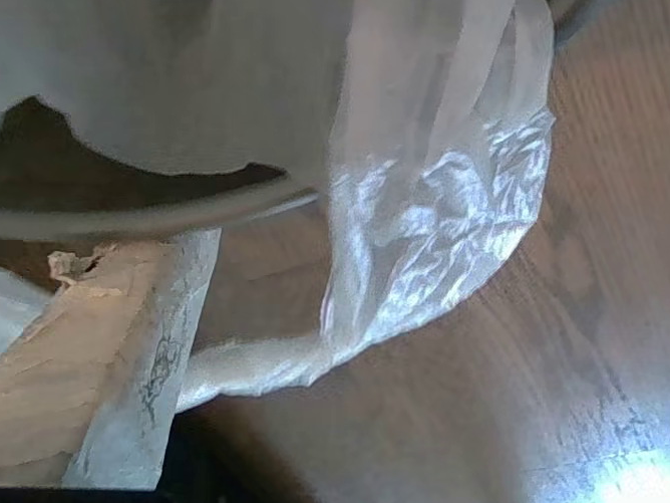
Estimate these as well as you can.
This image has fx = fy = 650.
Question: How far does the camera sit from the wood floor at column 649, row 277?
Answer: 472 mm

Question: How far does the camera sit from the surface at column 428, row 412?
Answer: 592 mm

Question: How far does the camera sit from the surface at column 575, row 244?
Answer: 466 mm

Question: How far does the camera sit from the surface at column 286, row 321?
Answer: 559 mm

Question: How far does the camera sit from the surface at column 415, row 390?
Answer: 579 mm

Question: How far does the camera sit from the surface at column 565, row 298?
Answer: 496 mm

